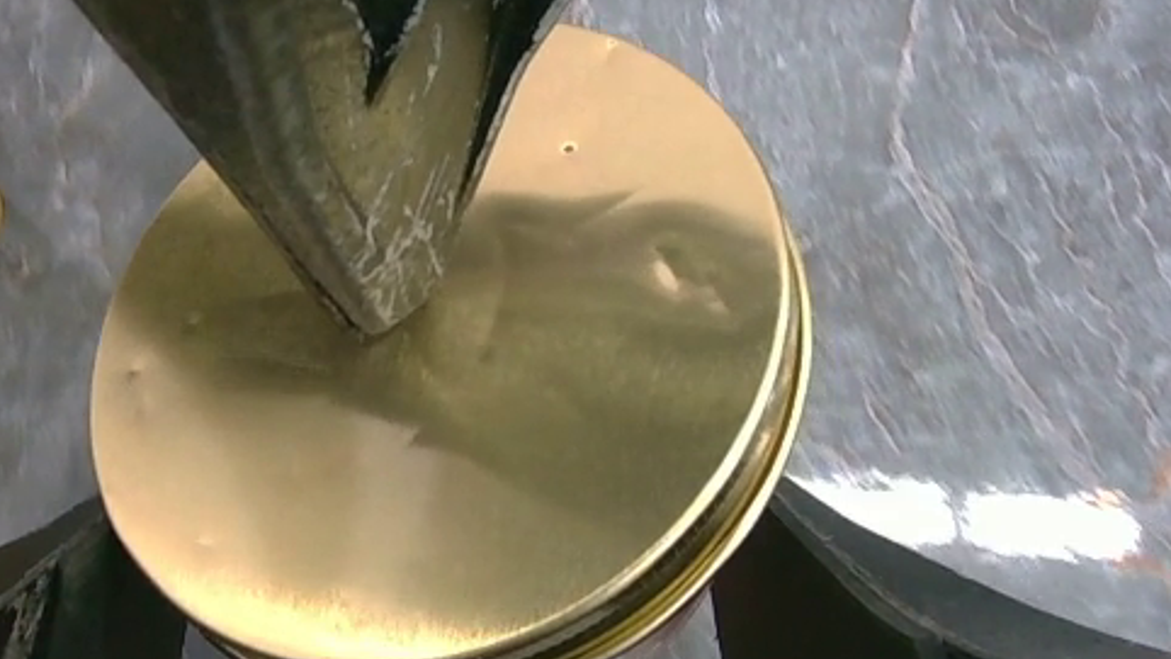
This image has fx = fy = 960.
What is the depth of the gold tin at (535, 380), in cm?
9.9
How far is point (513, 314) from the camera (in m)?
0.101
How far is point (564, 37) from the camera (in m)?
0.118
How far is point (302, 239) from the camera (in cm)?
7.6
